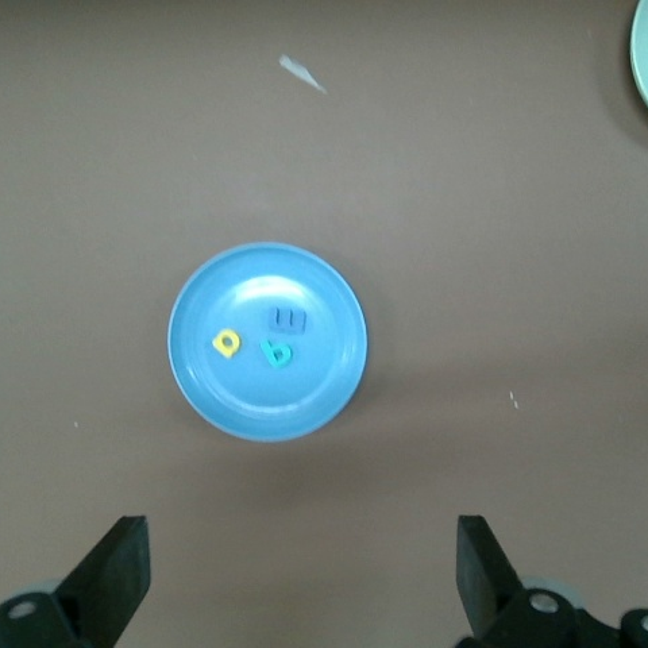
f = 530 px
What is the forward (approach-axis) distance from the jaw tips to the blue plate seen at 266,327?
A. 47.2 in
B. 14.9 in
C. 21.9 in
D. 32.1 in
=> B.
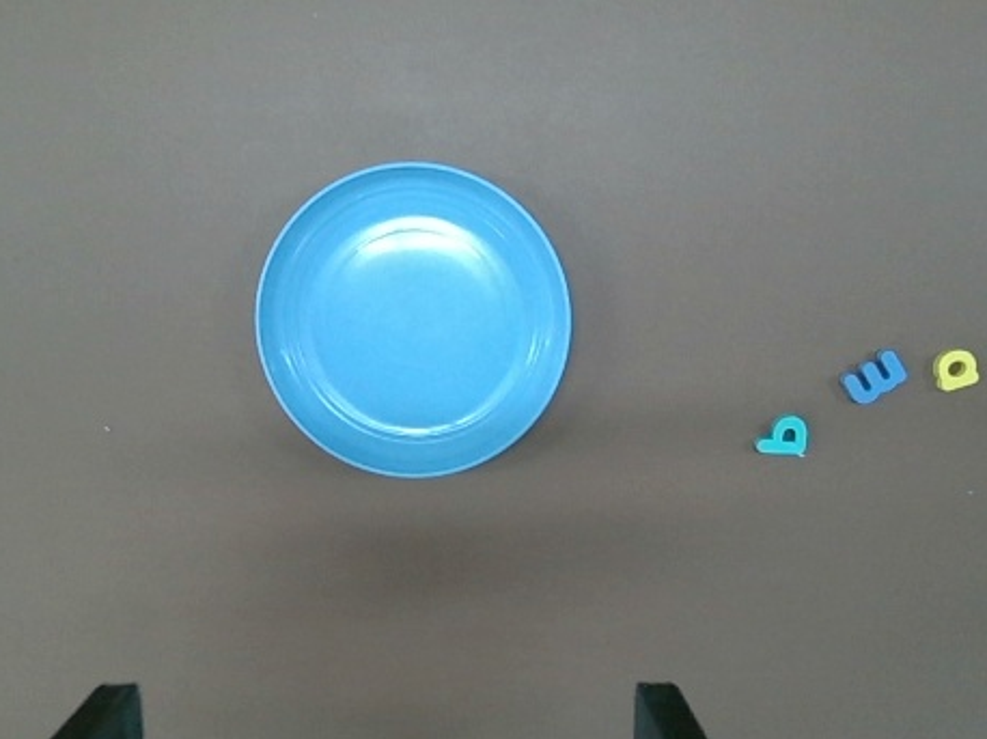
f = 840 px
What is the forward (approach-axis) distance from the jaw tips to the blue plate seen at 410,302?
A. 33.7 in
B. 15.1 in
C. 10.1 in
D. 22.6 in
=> B.
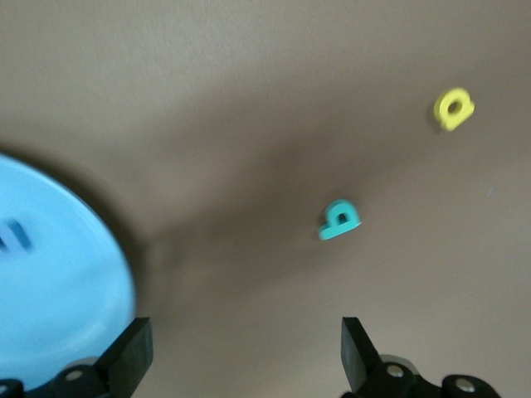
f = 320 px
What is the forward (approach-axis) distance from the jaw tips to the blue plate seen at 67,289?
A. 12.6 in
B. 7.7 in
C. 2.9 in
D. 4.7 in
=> C.
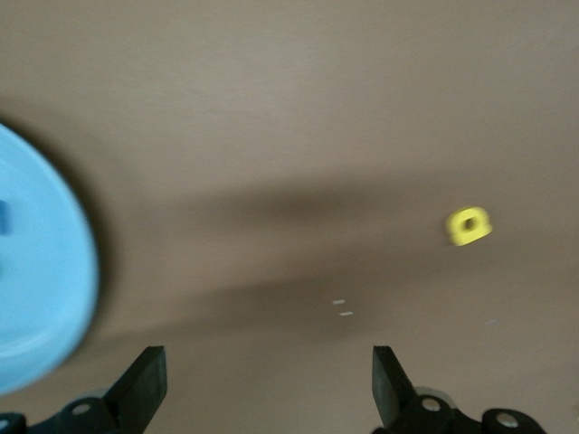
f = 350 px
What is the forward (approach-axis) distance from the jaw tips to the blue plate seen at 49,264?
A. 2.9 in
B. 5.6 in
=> A.
